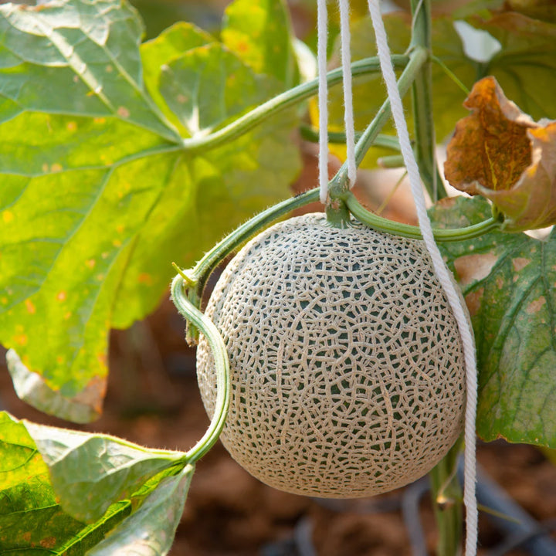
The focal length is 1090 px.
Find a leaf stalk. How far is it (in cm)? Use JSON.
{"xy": [283, 103], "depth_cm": 63.0}
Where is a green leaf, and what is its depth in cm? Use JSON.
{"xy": [95, 467], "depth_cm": 49.9}
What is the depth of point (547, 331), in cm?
56.9
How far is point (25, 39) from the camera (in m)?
0.66
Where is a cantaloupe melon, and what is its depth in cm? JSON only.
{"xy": [336, 360], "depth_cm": 51.7}
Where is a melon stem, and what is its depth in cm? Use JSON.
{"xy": [218, 366], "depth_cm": 51.7}
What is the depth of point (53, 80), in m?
0.67
